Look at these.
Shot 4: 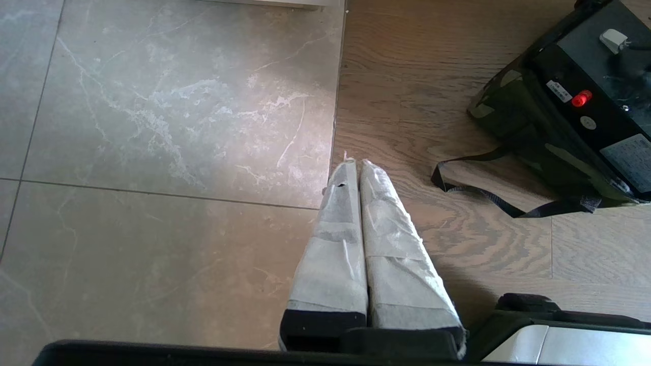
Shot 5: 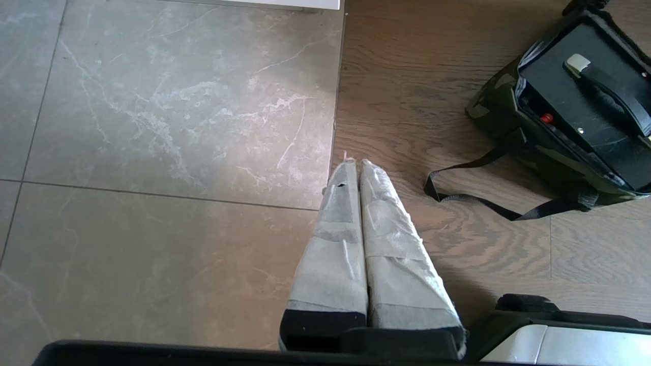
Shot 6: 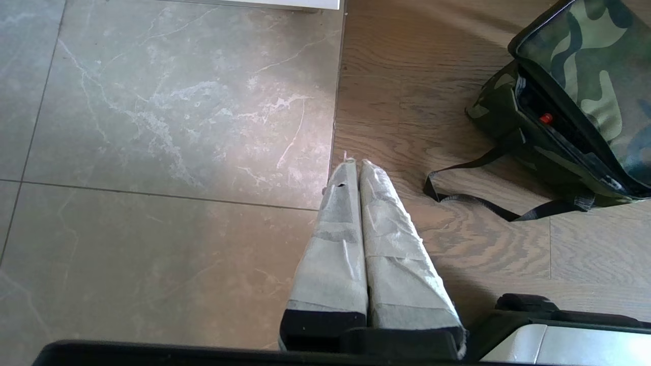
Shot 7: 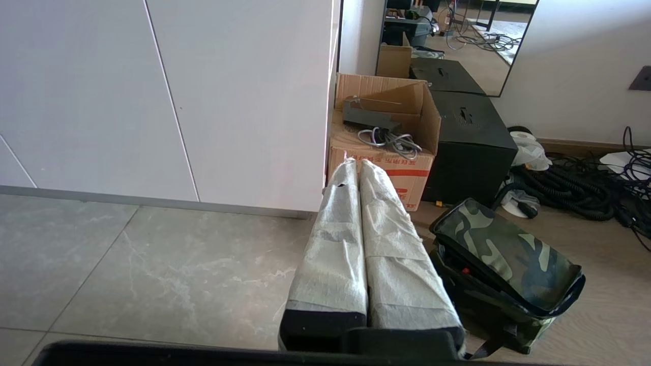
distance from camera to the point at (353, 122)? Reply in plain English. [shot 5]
The picture puts the point at (353, 122) at a depth of 0.664 m.
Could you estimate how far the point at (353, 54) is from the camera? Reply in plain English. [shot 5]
The camera is separated from the point at (353, 54) by 0.689 m.
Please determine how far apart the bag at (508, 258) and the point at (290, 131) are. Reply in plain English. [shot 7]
The bag at (508, 258) and the point at (290, 131) sit about 0.582 m from each other.
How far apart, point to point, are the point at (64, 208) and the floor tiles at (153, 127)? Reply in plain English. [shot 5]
The real-world distance between the point at (64, 208) and the floor tiles at (153, 127) is approximately 0.230 m.
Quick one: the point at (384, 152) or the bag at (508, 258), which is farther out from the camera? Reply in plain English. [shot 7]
Between the bag at (508, 258) and the point at (384, 152), the one lying at greater depth is the point at (384, 152).
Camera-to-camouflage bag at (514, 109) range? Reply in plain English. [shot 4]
From the look of it, the camouflage bag at (514, 109) is 0.559 m from the camera.
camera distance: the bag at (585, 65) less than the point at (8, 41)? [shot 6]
yes
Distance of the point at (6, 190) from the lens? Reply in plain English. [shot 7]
The point at (6, 190) has a depth from the camera of 1.085 m.
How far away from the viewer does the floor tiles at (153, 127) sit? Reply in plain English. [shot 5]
The floor tiles at (153, 127) are at a depth of 0.657 m.
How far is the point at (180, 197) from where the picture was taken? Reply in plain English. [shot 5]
In camera coordinates, the point at (180, 197) has a depth of 0.634 m.
